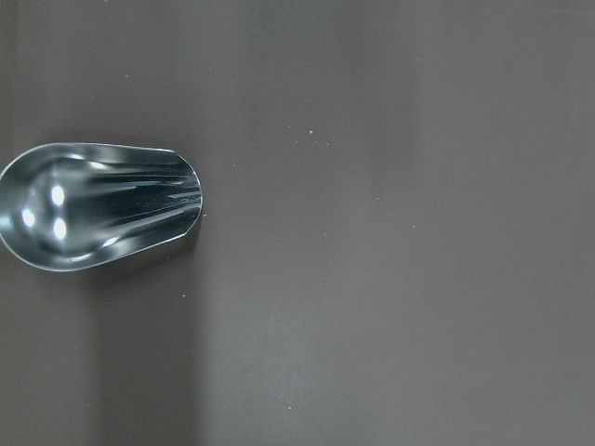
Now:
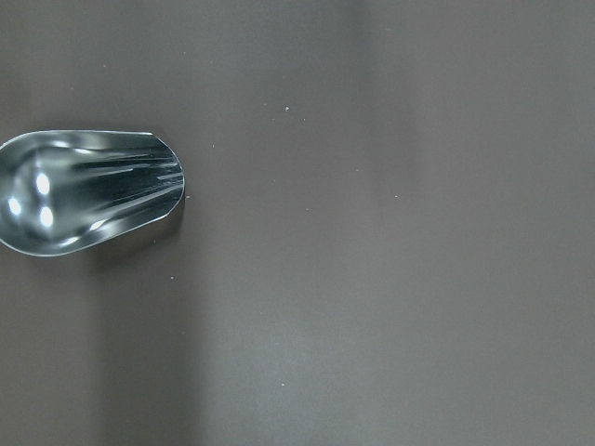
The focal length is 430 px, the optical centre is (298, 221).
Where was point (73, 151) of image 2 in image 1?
[90, 164]
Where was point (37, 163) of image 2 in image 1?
[53, 175]
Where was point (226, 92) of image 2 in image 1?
[249, 111]
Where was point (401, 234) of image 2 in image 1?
[415, 264]
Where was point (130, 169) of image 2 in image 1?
[148, 185]
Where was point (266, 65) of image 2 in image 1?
[291, 87]
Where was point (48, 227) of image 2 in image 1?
[61, 239]
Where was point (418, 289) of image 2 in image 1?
[429, 319]
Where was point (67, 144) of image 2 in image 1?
[84, 156]
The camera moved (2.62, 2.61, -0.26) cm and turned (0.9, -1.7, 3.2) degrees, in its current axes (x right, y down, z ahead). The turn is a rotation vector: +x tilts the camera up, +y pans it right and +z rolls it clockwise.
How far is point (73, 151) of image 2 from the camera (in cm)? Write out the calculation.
In image 1: (90, 164)
Lens distortion: small
Corrected for the turn = (90, 164) rotated by (-0.9, 1.7, -3.2) degrees = (103, 183)
Disparity in y = 183 - 151 = 32 px
Pixels from centre = 183 - 221 = -38 px
Depth = (focal length * move down - pixels from centre * move ahead) / disparity = (430 * 2.61 - (-38) * (-0.26)) / 32 = (1122.3 - 9.88) / 32 = 1112.42 / 32 = 34.8 cm
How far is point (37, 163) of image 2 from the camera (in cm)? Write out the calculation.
In image 1: (53, 175)
Lens distortion: small
Corrected for the turn = (53, 175) rotated by (-0.9, 1.7, -3.2) degrees = (68, 196)
Disparity in y = 196 - 163 = 33 px
Pixels from centre = 196 - 221 = -25 px
Depth = (focal length * move down - pixels from centre * move ahead) / disparity = (430 * 2.61 - (-25) * (-0.26)) / 33 = (1122.3 - 6.5) / 33 = 1115.8 / 33 = 33.8 cm
